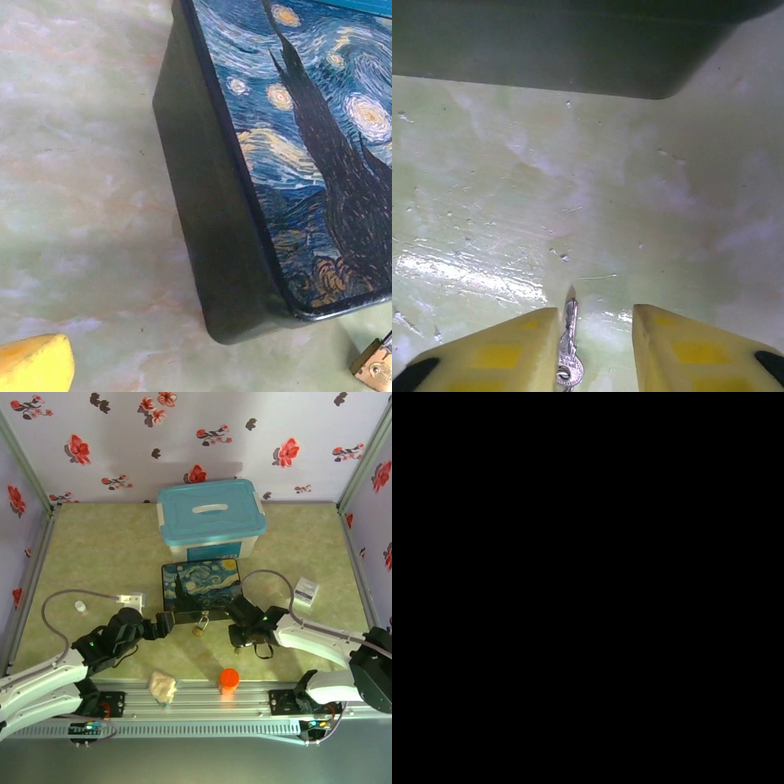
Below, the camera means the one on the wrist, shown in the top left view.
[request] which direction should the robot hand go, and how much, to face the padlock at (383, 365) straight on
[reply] right: 7.6 cm, then down: 10.1 cm
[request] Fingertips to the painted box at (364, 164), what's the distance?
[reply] approx. 10.9 cm
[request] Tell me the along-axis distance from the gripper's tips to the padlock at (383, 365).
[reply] approx. 7.1 cm
